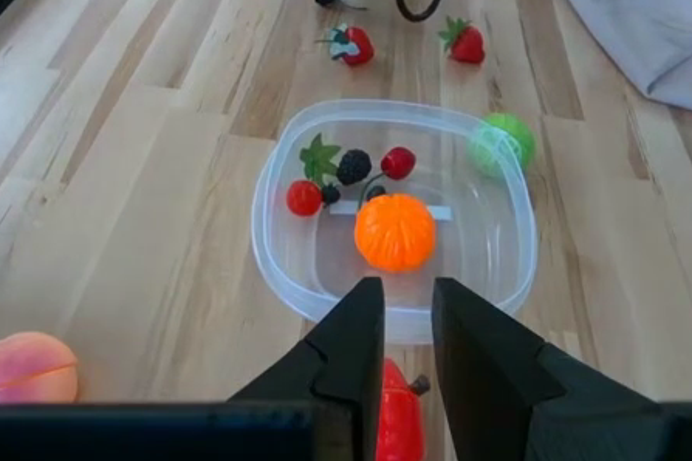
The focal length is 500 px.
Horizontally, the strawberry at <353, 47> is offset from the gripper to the left.
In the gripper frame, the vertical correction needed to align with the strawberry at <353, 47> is 46 mm up.
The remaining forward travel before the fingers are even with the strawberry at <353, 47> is 368 mm.
